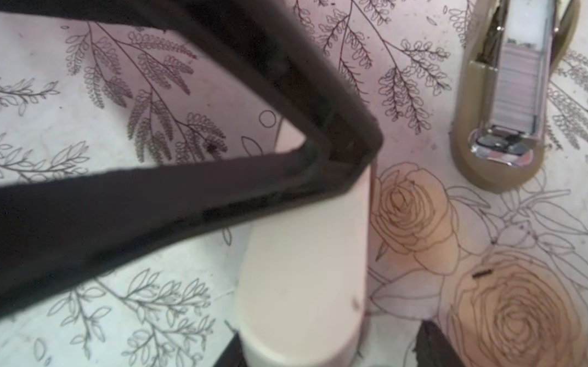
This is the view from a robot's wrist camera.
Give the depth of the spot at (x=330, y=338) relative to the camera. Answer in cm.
6.9

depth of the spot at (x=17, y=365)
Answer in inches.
4.6

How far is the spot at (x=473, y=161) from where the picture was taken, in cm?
10.7

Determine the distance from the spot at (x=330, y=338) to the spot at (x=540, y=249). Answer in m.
0.077

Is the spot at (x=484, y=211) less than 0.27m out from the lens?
Yep.

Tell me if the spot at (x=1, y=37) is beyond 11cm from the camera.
Yep.

